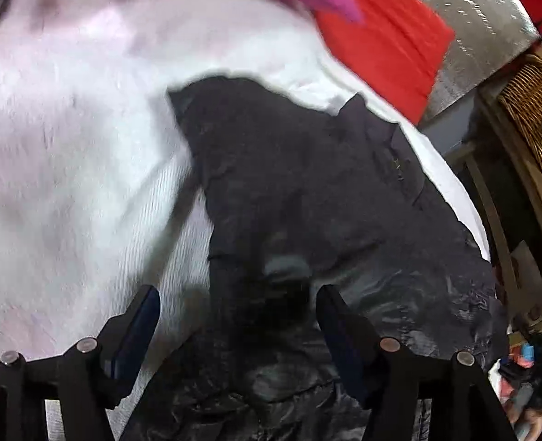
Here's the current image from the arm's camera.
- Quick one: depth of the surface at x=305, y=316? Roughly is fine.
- Looks like 5 inches.
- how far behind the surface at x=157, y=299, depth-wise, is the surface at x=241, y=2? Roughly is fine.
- Around 6 inches deeper.
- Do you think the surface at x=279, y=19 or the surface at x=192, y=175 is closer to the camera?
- The nearer one is the surface at x=192, y=175.
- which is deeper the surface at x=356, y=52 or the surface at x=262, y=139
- The more distant is the surface at x=356, y=52.
